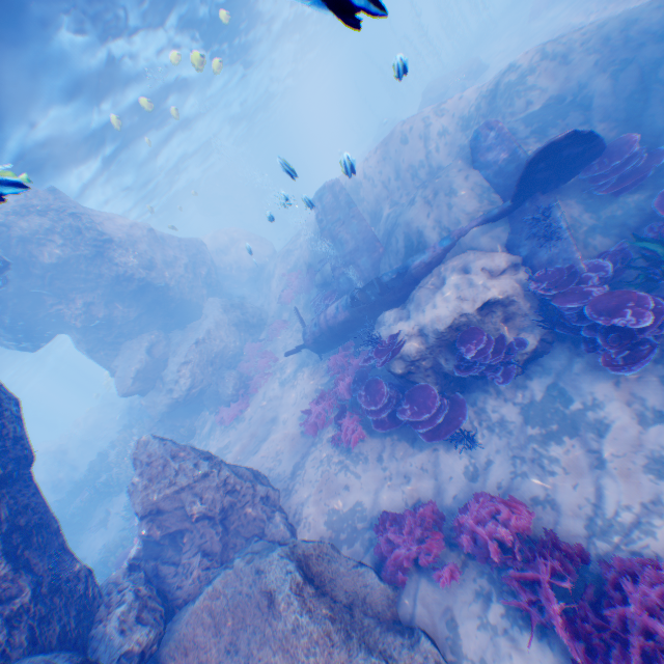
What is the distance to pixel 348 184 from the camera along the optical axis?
1645cm

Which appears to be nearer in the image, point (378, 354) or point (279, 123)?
point (378, 354)

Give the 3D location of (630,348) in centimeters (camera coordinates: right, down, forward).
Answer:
(539, 29, 600)

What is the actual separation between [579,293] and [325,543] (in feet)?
23.7

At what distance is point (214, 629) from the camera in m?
5.86

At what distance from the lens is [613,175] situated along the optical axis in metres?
7.30

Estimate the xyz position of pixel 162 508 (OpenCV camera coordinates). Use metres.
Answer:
(-4.21, 4.39, 8.23)

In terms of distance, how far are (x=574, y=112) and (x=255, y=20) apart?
72.1ft

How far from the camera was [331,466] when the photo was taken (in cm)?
961

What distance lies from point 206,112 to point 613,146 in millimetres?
28846

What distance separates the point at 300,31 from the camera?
31.2 meters

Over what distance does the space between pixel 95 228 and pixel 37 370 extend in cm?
5512

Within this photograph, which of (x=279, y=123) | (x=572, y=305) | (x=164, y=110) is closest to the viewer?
(x=572, y=305)

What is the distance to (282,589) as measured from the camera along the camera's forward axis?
218 inches

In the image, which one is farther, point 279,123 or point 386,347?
point 279,123

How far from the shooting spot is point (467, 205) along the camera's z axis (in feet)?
29.9

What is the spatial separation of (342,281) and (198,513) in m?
9.46

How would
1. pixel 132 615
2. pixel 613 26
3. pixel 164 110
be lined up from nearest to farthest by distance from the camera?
pixel 132 615, pixel 613 26, pixel 164 110

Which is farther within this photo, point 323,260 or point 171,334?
point 171,334

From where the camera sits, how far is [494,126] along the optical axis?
8992 mm

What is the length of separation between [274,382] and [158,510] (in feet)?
26.3

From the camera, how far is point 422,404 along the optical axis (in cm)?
823

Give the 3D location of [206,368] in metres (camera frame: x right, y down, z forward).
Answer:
(-6.38, 1.88, 16.94)
